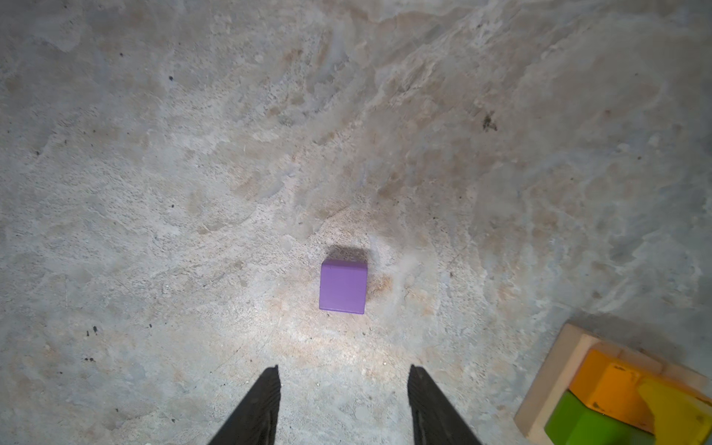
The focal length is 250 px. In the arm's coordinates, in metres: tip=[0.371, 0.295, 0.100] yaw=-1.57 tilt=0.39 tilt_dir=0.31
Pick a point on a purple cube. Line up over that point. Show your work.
Purple cube: at (342, 288)
Going straight down, the gripper lands at: (354, 312)
Offset right in the image ≈ -0.007 m
Offset up in the image ≈ 0.014 m
Image right, in the arm's axes = (cos(yaw), sin(yaw)) = (cos(-1.57), sin(-1.57)) = (0.001, -1.000)
Image up, in the arm's axes = (-sin(yaw), cos(yaw)) = (1.000, 0.001)
Move = offset right × image right + offset up × image up = -0.007 × (0.001, -1.000) + 0.014 × (1.000, 0.001) = (0.014, 0.007) m
Goal = tip + move = (0.371, 0.295) + (0.014, 0.007) = (0.385, 0.302) m
Length of the move = √(0.014² + 0.007²) = 0.016 m
Lined up before the move (within 0.02 m)? 0.016 < 0.02, so yes
